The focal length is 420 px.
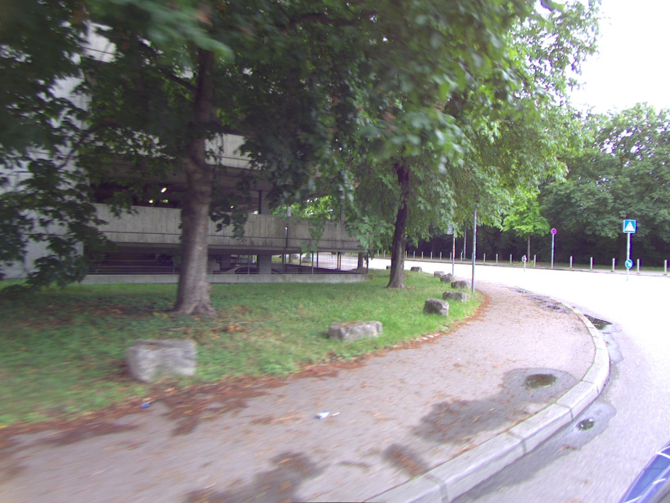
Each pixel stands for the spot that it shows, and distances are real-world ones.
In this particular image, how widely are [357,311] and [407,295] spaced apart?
3.24 meters

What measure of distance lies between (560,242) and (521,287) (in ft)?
107

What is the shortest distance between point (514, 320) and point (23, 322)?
8.44 metres

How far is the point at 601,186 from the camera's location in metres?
31.5

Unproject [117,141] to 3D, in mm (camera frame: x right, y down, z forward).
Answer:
(-4491, -2179, 8553)

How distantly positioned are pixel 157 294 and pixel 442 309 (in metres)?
6.10

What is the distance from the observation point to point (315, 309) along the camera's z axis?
7994 millimetres

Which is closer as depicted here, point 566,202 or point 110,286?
point 110,286

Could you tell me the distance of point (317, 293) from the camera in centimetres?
1009

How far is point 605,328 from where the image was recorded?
8.48 metres

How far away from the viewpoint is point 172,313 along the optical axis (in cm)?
657

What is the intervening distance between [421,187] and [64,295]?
8196 millimetres

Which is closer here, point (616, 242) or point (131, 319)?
point (131, 319)

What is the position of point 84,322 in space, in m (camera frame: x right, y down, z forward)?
(-3.61, 0.98, 6.02)

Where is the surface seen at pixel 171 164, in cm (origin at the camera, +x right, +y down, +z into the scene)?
(-583, -298, 1482)

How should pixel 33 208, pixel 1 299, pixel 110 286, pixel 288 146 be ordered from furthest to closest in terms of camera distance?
pixel 110 286 → pixel 33 208 → pixel 1 299 → pixel 288 146

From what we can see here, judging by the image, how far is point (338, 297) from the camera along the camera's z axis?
33.2ft

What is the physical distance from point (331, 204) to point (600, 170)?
30.3 metres

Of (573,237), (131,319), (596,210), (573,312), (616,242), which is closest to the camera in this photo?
(131,319)

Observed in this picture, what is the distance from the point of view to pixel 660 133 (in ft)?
101

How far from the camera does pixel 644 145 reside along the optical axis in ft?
104

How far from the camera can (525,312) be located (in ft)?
30.4

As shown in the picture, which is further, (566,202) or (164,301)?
(566,202)
